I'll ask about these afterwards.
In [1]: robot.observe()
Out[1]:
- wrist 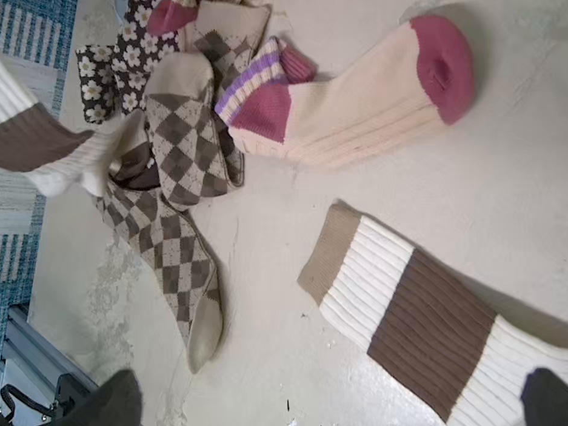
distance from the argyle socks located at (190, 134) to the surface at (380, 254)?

It's about 20.6 centimetres.

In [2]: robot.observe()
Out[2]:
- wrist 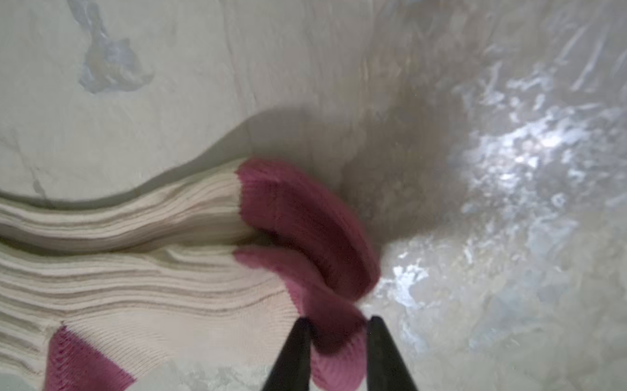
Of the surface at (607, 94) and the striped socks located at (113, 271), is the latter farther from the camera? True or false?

true

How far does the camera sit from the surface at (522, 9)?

It's 7.6 centimetres away.

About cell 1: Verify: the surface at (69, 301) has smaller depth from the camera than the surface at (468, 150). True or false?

false

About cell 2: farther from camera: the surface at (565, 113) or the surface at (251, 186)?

The surface at (251, 186), by depth.

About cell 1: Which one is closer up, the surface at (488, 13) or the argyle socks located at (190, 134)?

Should be the surface at (488, 13).

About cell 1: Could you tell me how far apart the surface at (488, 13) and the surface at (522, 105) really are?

The distance is about 6.0 centimetres.

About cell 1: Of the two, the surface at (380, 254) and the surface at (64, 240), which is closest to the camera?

The nearer one is the surface at (380, 254).

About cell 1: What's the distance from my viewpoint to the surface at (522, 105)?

About 22.0 centimetres from the camera.

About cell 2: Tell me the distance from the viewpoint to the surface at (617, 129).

About 8.1 centimetres from the camera.

